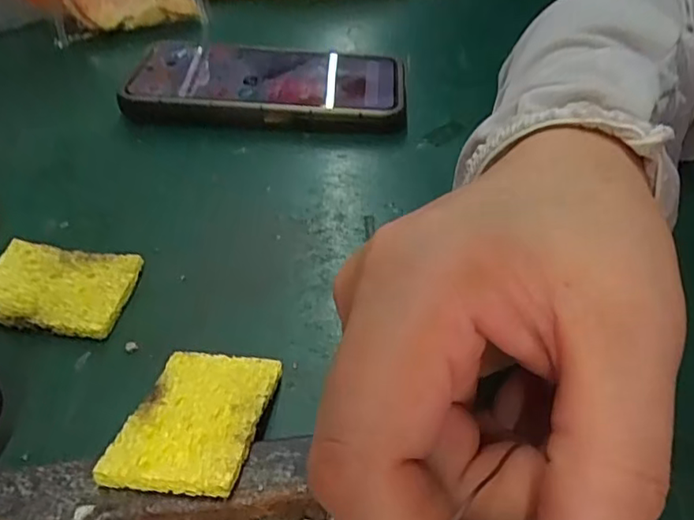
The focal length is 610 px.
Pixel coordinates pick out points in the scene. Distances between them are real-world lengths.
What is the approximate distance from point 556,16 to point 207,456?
0.849 ft

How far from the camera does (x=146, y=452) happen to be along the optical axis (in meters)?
0.175

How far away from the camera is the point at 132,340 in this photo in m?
0.227

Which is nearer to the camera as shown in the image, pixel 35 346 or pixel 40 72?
pixel 35 346

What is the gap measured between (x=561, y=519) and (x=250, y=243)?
19.2 centimetres

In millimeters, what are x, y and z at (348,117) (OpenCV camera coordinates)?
(1, -77, 329)

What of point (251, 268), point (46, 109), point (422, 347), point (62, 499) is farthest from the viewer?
point (46, 109)

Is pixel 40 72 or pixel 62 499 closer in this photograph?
pixel 62 499

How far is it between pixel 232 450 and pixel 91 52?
0.336 m

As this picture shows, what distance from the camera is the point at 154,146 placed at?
32.6 cm

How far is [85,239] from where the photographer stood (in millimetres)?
271

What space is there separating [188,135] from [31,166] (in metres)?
0.077

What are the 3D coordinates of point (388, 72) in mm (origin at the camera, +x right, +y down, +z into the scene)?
(25, -111, 358)

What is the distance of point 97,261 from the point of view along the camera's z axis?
251 millimetres

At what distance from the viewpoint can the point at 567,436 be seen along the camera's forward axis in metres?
0.108

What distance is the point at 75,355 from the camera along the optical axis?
22.3cm

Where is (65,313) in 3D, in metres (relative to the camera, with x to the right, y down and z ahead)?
(-0.104, 0.020, 0.231)

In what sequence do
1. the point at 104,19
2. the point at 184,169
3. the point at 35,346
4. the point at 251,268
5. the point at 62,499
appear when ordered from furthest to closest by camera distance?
the point at 104,19 → the point at 184,169 → the point at 251,268 → the point at 35,346 → the point at 62,499

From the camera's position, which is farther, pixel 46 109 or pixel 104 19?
pixel 104 19

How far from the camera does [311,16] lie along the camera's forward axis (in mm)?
468

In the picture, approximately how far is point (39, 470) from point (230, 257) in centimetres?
11.2

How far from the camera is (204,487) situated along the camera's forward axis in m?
0.166

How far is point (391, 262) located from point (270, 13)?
41.7 cm
